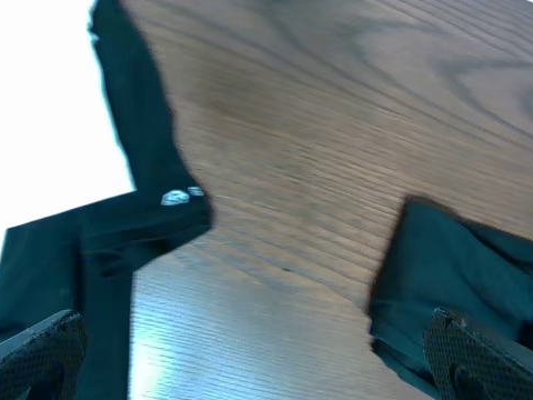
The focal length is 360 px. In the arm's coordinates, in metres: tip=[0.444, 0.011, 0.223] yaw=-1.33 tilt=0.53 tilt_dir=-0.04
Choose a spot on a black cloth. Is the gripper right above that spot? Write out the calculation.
Black cloth: at (74, 253)
Spot straight below the gripper: (214, 252)
Offset right in the image ~ -0.111 m
Offset up in the image ~ 0.001 m
Image right, in the arm's axes = (cos(yaw), sin(yaw)) = (cos(-1.33), sin(-1.33)) = (0.238, -0.971)
Image up, in the arm's axes = (-sin(yaw), cos(yaw)) = (0.971, 0.238)
Move = offset right * image right + offset up * image up = -0.111 * (0.238, -0.971) + 0.001 * (0.971, 0.238) = (-0.025, 0.108) m
Target = tip + move = (0.444, 0.011) + (-0.025, 0.108) = (0.419, 0.119) m
Length of the move = sqrt((-0.025)**2 + 0.108**2) = 0.111 m
Lined up (within 0.02 m)? 0.111 >= 0.02, so no
